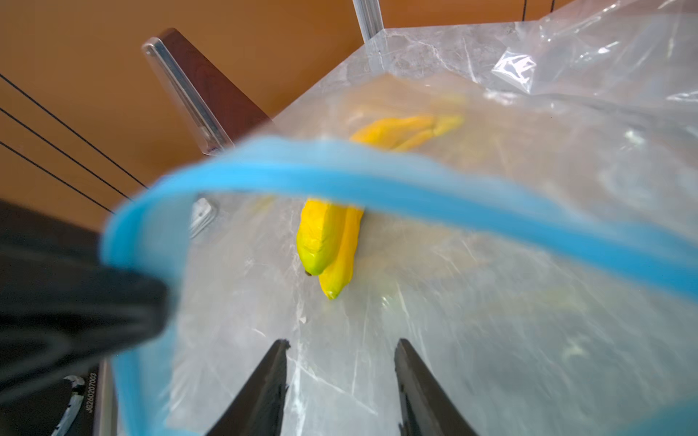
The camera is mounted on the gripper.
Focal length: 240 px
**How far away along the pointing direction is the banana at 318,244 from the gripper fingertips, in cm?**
That'd be 9.1 cm.

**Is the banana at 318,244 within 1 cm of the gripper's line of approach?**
nope

